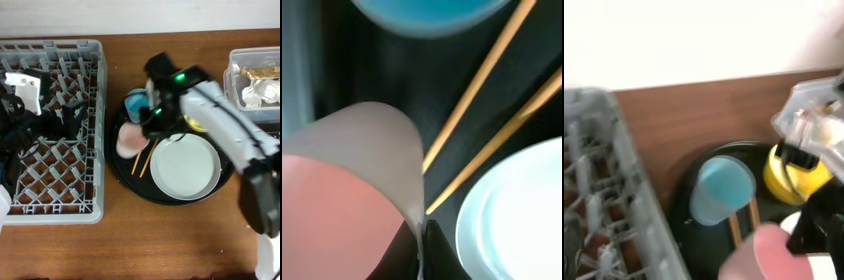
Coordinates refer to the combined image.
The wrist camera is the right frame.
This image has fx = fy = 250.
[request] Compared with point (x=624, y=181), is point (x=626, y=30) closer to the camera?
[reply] No
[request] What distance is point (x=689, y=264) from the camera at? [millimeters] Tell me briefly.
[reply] Somewhere near 336 mm.
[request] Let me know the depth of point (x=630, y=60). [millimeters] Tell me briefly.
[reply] 477 mm.
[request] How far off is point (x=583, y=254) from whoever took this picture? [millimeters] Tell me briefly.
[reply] Around 300 mm.
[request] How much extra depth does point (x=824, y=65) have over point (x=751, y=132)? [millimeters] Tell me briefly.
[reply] Close to 301 mm.
